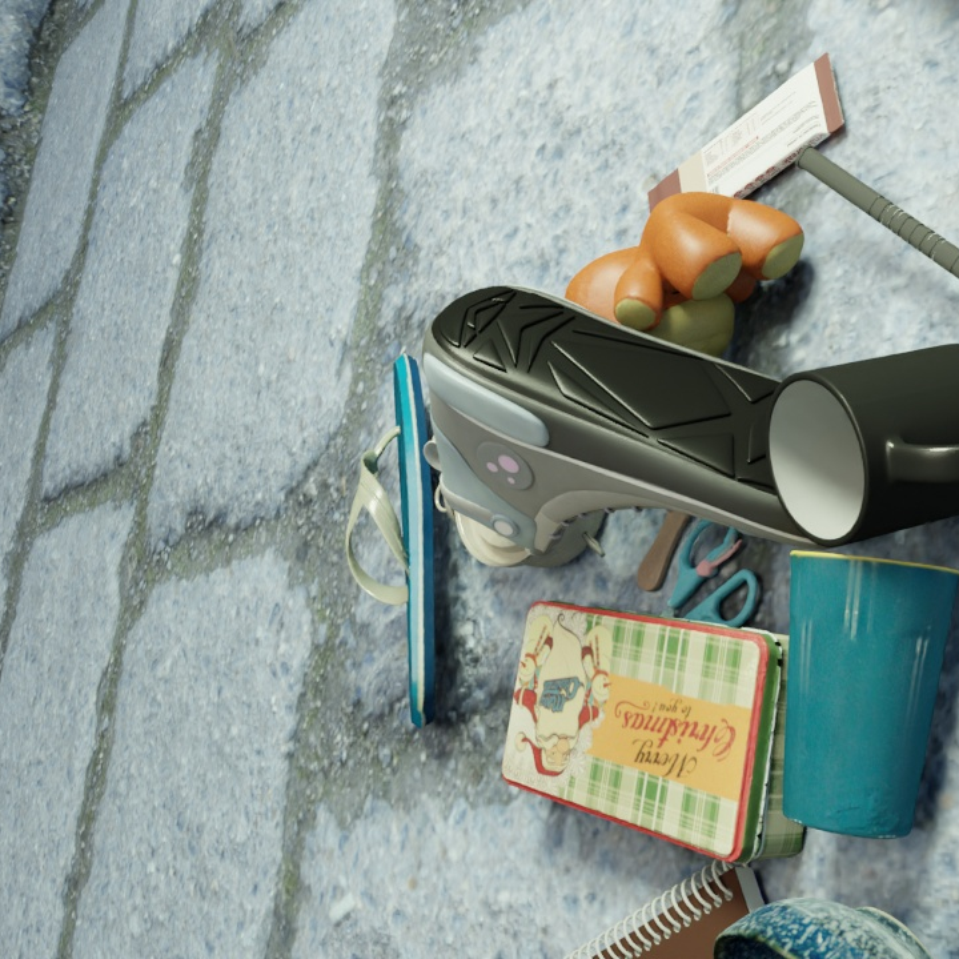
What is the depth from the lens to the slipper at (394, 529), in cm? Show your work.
Opposite edges: (399, 354), (411, 721)
Real size parallel to the image plane: about 26.8 cm
Apparent size = sqrt((411 - 399)^2 + (721 - 354)^2) = 367 px
Focal length: about 1220 px
Distance = focal length * real size / apparent size = 1220 * 26.8 / 367 = 89.1 cm
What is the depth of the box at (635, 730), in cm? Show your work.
Opposite edges: (506, 730), (783, 730)
Real size parallel to the image plane: about 15.2 cm
Apparent size = 783 - 506 = 277 px
Distance = focal length * real size / apparent size = 1220 * 15.2 / 277 = 66.9 cm
